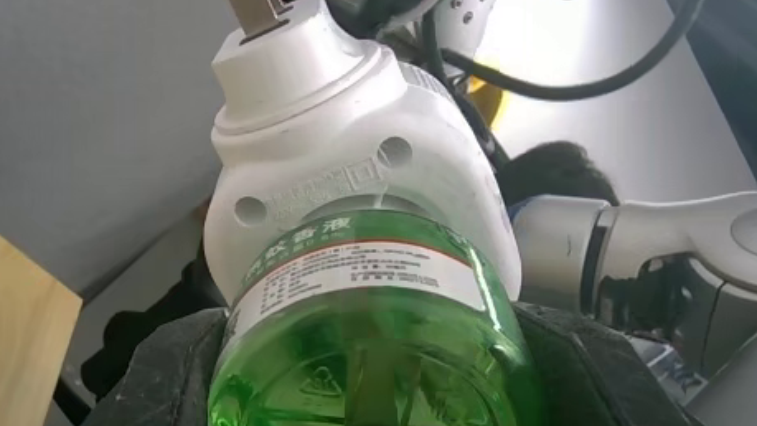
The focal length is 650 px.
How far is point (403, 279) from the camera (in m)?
0.08
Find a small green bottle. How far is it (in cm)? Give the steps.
Location: (375, 421)
Opposite edges: (213, 382), (535, 382)
Size in pixels = 535 - 213 = 322 px
Physical size: about 3.9 cm
Depth = focal length * physical size / size in pixels = 650 * 3.9 / 322 = 7.9 cm
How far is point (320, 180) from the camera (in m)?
0.12
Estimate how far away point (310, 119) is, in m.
0.11
